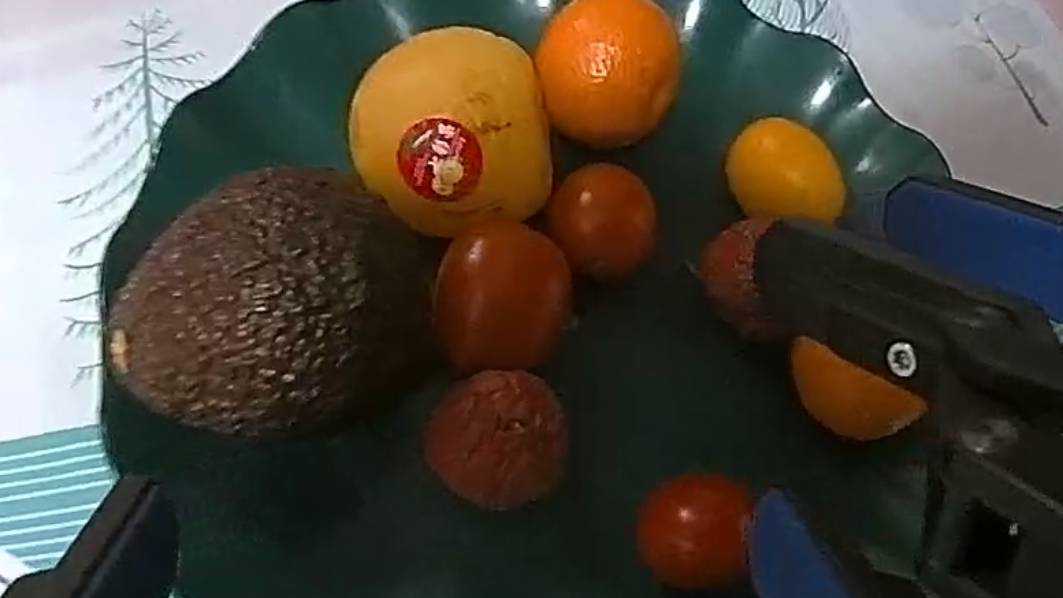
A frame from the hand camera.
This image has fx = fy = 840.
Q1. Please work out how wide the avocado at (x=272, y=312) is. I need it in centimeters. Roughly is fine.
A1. approximately 7 cm

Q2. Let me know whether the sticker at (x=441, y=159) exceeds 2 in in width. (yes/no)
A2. no

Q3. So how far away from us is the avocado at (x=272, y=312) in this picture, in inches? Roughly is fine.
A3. approximately 6 in

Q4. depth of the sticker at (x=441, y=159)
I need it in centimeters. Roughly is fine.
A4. approximately 19 cm

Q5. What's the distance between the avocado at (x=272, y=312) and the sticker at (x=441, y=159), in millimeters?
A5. approximately 57 mm

